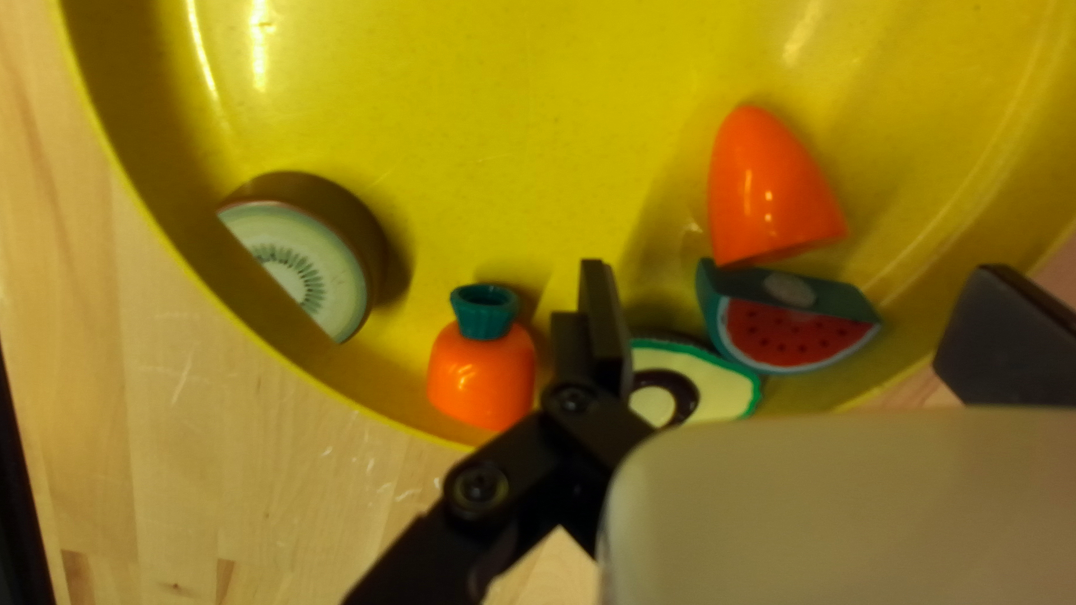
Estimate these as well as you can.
The watermelon slice seen at (790, 322) length?
=> The overall length of the watermelon slice seen at (790, 322) works out to 5.0 cm.
Can I get the width of the watermelon slice seen at (790, 322)?
=> For the watermelon slice seen at (790, 322), the width is 3.0 cm.
how long the kiwi slice seen at (300, 251) is?
=> The overall length of the kiwi slice seen at (300, 251) works out to 4.3 cm.
